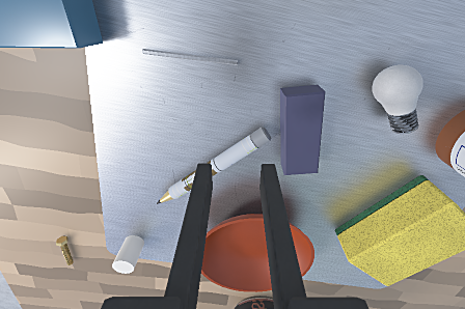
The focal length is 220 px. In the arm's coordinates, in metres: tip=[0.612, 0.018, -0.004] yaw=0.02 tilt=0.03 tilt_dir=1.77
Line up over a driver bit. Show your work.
Driver bit: at (189, 57)
Where the gripper would land: (237, 106)
Offset right in the picture ≈ -0.032 m
Offset up in the picture ≈ 0.037 m
Picture right, in the arm's axes = (cos(yaw), sin(yaw)) = (cos(0.02), sin(0.02)) = (1.000, 0.020)
Picture up, in the arm's axes = (-sin(yaw), cos(yaw)) = (-0.020, 1.000)
Move = offset right · picture right + offset up · picture up = -0.032 · (1.000, 0.020) + 0.037 · (-0.020, 1.000) = (-0.033, 0.036) m
Goal = tip + move = (0.612, 0.018) + (-0.033, 0.036) = (0.579, 0.054) m
Distance to move = √((-0.033)² + 0.036²) = 0.049 m
Already lined up (within 0.02 m)? 0.049 ≥ 0.02, so no
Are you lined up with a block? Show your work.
Block: at (301, 129)
Where the gripper would land: (237, 106)
Offset right in the picture ≈ 0.046 m
Offset up in the picture ≈ -0.010 m
Picture right, in the arm's axes = (cos(yaw), sin(yaw)) = (cos(0.02), sin(0.02)) = (1.000, 0.020)
Picture up, in the arm's axes = (-sin(yaw), cos(yaw)) = (-0.020, 1.000)
Move = offset right · picture right + offset up · picture up = 0.046 · (1.000, 0.020) + (-0.010) · (-0.020, 1.000) = (0.046, -0.009) m
Goal = tip + move = (0.612, 0.018) + (0.046, -0.009) = (0.658, 0.009) m
Distance to move = √(0.046² + (-0.009)²) = 0.047 m
Lined up (within 0.02 m)? 0.047 ≥ 0.02, so no
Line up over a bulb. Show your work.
Bulb: at (399, 96)
Where the gripper would land: (237, 106)
Offset right in the picture ≈ 0.101 m
Offset up in the picture ≈ 0.017 m
Picture right, in the arm's axes = (cos(yaw), sin(yaw)) = (cos(0.02), sin(0.02)) = (1.000, 0.020)
Picture up, in the arm's axes = (-sin(yaw), cos(yaw)) = (-0.020, 1.000)
Move = offset right · picture right + offset up · picture up = 0.101 · (1.000, 0.020) + 0.017 · (-0.020, 1.000) = (0.101, 0.019) m
Goal = tip + move = (0.612, 0.018) + (0.101, 0.019) = (0.713, 0.037) m
Distance to move = √(0.101² + 0.019²) = 0.103 m
Already lined up (within 0.02 m)? 0.103 ≥ 0.02, so no
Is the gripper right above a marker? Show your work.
Marker: at (221, 162)
Where the gripper would land: (237, 106)
Offset right in the picture ≈ -0.013 m
Offset up in the picture ≈ -0.044 m
Picture right, in the arm's axes = (cos(yaw), sin(yaw)) = (cos(0.02), sin(0.02)) = (1.000, 0.020)
Picture up, in the arm's axes = (-sin(yaw), cos(yaw)) = (-0.020, 1.000)
Move = offset right · picture right + offset up · picture up = -0.013 · (1.000, 0.020) + (-0.044) · (-0.020, 1.000) = (-0.012, -0.044) m
Goal = tip + move = (0.612, 0.018) + (-0.012, -0.044) = (0.600, -0.026) m
Distance to move = √((-0.012)² + (-0.044)²) = 0.046 m
Lined up (within 0.02 m)? 0.046 ≥ 0.02, so no
